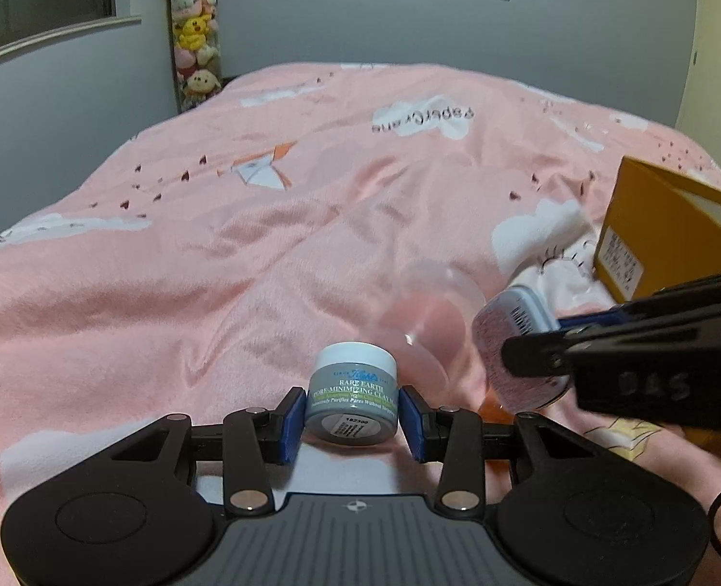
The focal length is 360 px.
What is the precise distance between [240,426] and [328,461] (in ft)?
0.20

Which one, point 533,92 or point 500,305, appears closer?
point 500,305

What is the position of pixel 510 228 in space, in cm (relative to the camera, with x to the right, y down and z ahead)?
(12.2, -5.3, 27.3)

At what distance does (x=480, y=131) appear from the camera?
48.4cm

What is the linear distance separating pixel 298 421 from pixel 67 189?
142.9cm

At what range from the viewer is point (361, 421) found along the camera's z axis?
0.421 feet

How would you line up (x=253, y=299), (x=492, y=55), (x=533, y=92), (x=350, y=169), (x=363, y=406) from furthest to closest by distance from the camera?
(x=492, y=55), (x=533, y=92), (x=350, y=169), (x=253, y=299), (x=363, y=406)

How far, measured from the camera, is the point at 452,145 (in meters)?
0.48

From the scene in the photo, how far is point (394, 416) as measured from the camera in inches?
5.14

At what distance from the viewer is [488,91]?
0.54m

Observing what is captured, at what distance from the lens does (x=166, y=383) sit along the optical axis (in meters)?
0.16

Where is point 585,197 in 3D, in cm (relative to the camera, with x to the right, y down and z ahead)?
(25.6, -11.2, 34.3)

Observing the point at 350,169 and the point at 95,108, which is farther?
the point at 95,108

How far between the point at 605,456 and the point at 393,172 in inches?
12.88

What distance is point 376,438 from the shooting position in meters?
0.14

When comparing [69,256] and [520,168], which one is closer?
[69,256]

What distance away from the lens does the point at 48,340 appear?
122mm

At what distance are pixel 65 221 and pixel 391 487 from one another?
0.34 metres

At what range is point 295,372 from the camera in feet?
0.59

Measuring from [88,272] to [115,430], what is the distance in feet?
0.31

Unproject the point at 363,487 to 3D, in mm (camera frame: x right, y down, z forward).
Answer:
(1, 78, 129)

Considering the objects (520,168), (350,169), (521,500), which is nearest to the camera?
(521,500)

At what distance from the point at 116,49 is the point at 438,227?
1.70 metres
